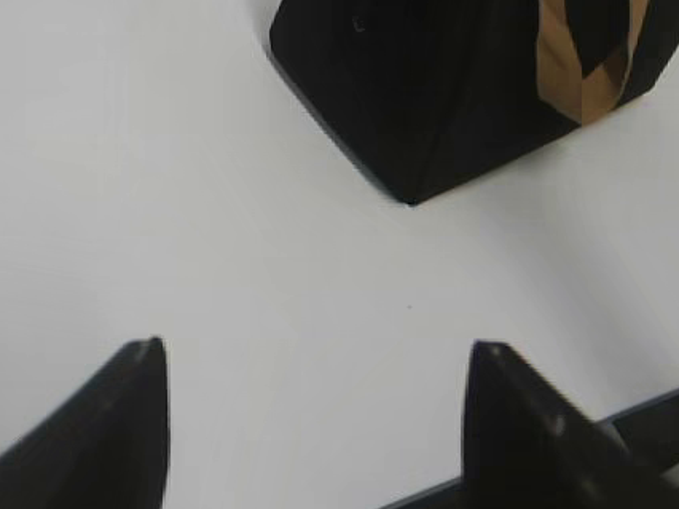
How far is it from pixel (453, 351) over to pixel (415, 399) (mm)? Best guess: 37 mm.
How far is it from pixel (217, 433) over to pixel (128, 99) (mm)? Best guess: 227 mm.
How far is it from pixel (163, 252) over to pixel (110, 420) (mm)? Best guess: 340 mm.
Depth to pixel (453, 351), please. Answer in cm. About 42.4 cm from the camera.
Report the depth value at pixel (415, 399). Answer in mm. It's 404 mm away.
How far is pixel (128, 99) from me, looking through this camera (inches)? Somewhere near 19.2 in.
